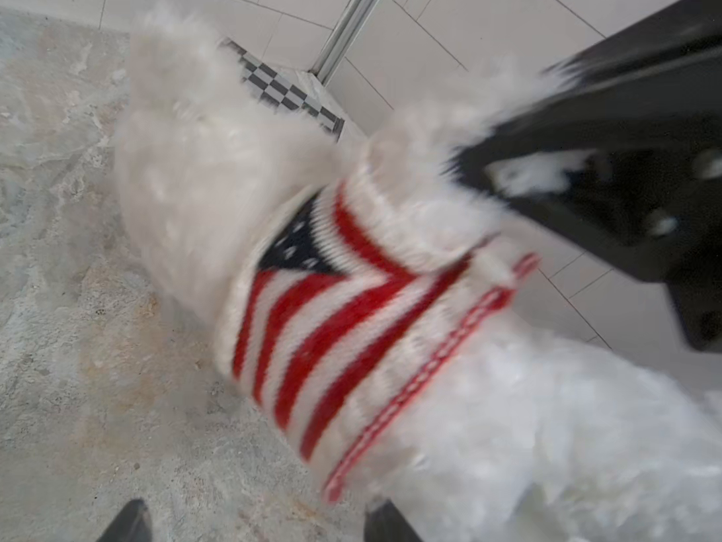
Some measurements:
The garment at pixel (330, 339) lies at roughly 15.4 cm from the camera.
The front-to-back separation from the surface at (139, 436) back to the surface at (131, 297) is 5.4 cm.
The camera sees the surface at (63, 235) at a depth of 30.7 cm.
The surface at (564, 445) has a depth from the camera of 16.1 cm.
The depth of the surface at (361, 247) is 14.8 cm.
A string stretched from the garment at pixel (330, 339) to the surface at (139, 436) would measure 18.8 cm.
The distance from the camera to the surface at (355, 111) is 90.0 cm.
